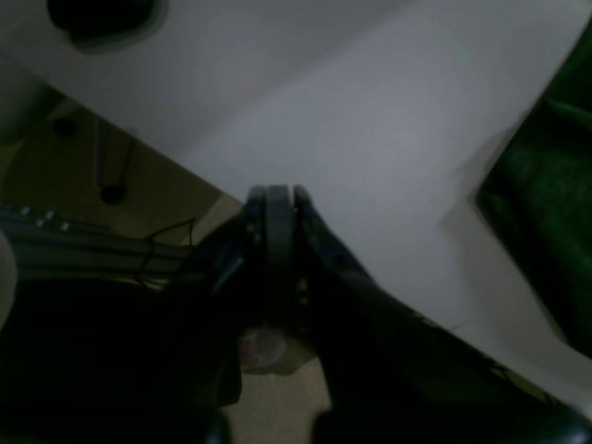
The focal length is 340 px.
Measured from the camera, the surface at (137, 235) is 1149 mm away.
The scene depth at the surface at (522, 26) is 211 mm.
The surface at (300, 28) is more remote from the camera than the surface at (535, 59) by 53 mm.
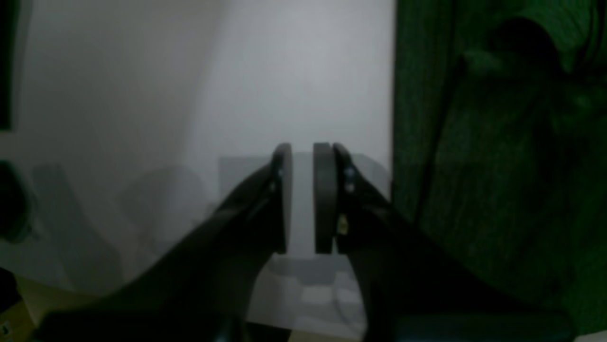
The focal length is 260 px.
Measured from the camera, the surface at (486, 111) is 123 mm away.
The scene depth at the surface at (18, 41) is 200 mm.
The surface at (68, 224) is more remote from the camera than the surface at (203, 200) by 47 mm.
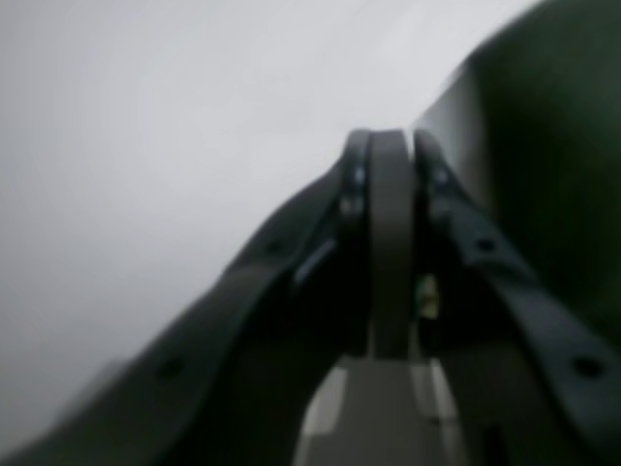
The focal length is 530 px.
Measured from the camera, the surface at (378, 244) is 95 mm away.
The scene depth at the surface at (581, 353) is 61 mm.
The surface at (211, 256) is more remote from the camera than the surface at (593, 445) by 82 mm.
